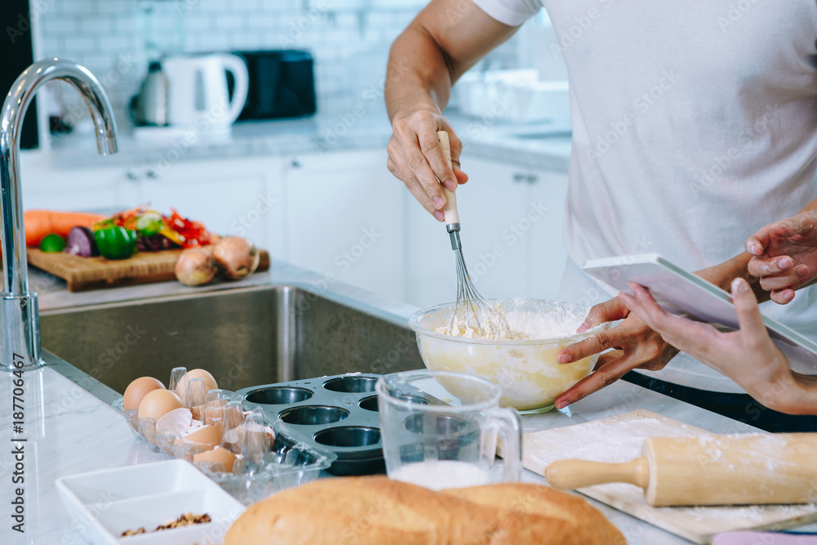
### Find the depth of the whisk seen at [465, 286]. Tell me briefly.
Around 160 centimetres.

### Of the glass measuring cup seen at [447, 430] and the muffin tin seen at [328, 418], which lies nearer to the camera? Tell me briefly.
the glass measuring cup

### What length does the glass mixing bowl seen at [511, 356] have? Tell me briefly.
I'd put the glass mixing bowl seen at [511, 356] at 19 centimetres.

### For a two-finger grasp, how wide is the glass measuring cup seen at [447, 430]? Tell me briefly.
Around 13 centimetres, I'd say.

